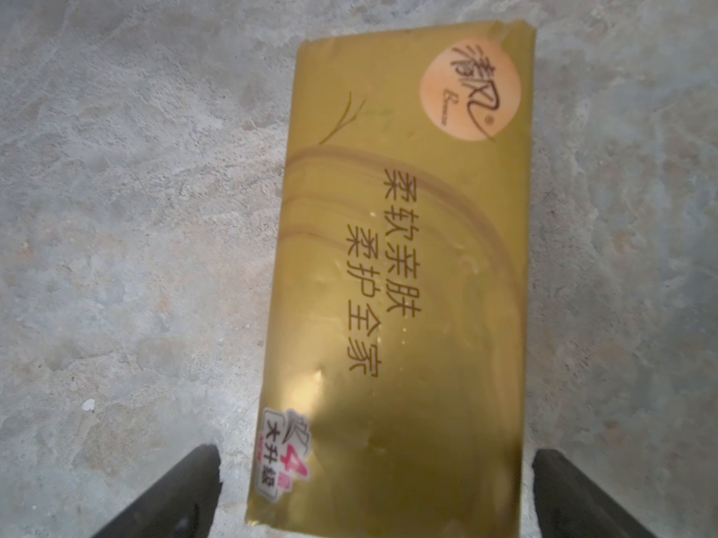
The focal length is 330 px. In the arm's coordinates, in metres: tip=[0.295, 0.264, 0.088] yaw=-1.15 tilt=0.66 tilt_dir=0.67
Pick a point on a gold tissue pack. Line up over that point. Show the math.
Gold tissue pack: pixel (389, 433)
Where the gripper would land: (375, 461)
Error right in the image ≈ 0.004 m
Error up in the image ≈ 0.008 m
Image right, in the arm's axes = (cos(yaw), sin(yaw)) = (cos(-1.15), sin(-1.15)) = (0.408, -0.913)
Image up, in the arm's axes = (-sin(yaw), cos(yaw)) = (0.913, 0.408)
Move = error right × image right + error up × image up = 0.004 × (0.408, -0.913) + 0.008 × (0.913, 0.408) = (0.009, 0.000) m
New position = tip + move = (0.295, 0.264) + (0.009, 0.000) = (0.304, 0.264) m
Distance to move = √(0.009² + 0.000²) = 0.009 m
Already lined up (within 0.02 m)? 0.009 < 0.02, so yes
